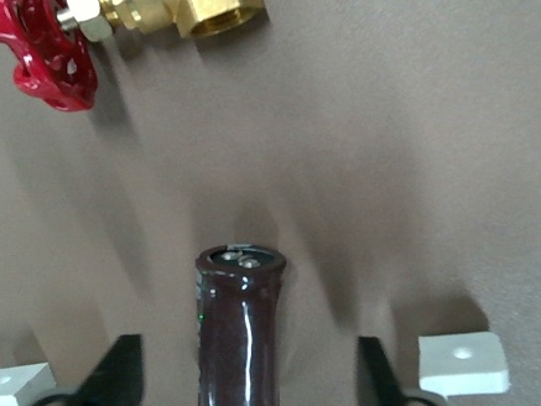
Give the distance from the end effector fingertips to the electrolytic capacitor at pixel [240, 281].
=> 39 mm
Please state the horizontal and vertical adjustment that aligns the gripper's axis with the red handwheel at pixel [56, 73].
=> left by 53 mm and up by 98 mm
